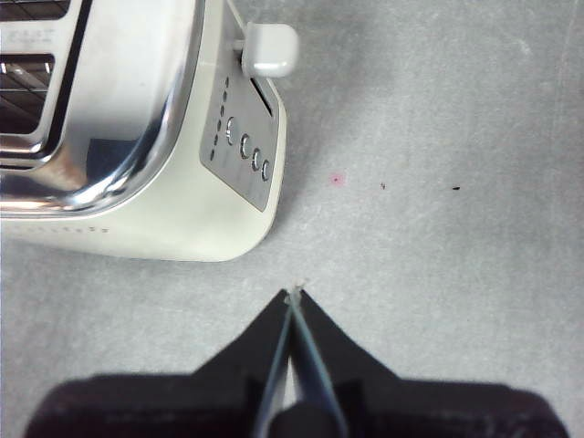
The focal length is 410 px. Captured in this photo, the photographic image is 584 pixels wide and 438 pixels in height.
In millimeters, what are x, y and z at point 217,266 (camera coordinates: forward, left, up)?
(337, 67, -40)

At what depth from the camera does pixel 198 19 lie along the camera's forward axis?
0.173m

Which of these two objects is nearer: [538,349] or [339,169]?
[538,349]

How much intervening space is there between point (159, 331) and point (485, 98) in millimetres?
318

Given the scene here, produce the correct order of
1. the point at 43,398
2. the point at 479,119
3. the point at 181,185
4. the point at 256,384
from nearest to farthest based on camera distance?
the point at 256,384 < the point at 181,185 < the point at 479,119 < the point at 43,398

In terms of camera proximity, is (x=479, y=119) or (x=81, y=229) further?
(x=479, y=119)

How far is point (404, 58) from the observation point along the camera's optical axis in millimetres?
340

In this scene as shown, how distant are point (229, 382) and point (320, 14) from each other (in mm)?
371

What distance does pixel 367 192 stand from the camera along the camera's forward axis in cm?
32.3

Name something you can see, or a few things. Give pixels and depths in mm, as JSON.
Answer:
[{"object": "lever", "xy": [266, 50], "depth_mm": 211}]

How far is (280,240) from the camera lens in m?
0.330

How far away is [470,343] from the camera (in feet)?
0.939

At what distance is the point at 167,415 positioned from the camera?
5.2cm

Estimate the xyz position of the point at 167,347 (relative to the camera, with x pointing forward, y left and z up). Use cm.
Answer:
(33.1, 10.6, -10.4)

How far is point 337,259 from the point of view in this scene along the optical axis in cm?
31.8

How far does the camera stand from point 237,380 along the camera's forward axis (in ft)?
0.189

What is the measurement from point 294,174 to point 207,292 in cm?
11.9

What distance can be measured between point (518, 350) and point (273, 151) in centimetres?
21.5
